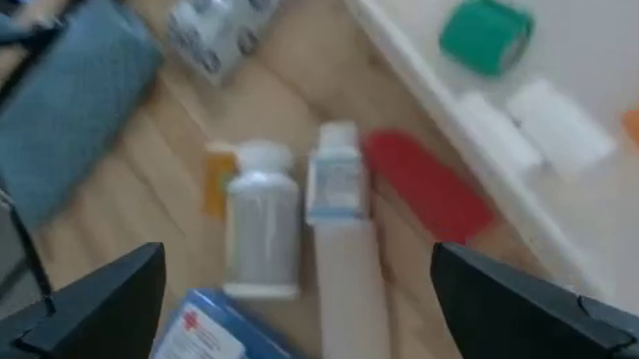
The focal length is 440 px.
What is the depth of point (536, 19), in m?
0.337
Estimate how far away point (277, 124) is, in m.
0.441
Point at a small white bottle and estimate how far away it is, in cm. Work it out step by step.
Location: (335, 171)
Opposite edges: (308, 173), (366, 173)
Apparent size = 366 - 308 = 58 px
Physical size ≈ 4.8 cm
Distance = focal length * physical size / apparent size = 440 * 4.8 / 58 = 36.4 cm
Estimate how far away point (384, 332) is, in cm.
34.3
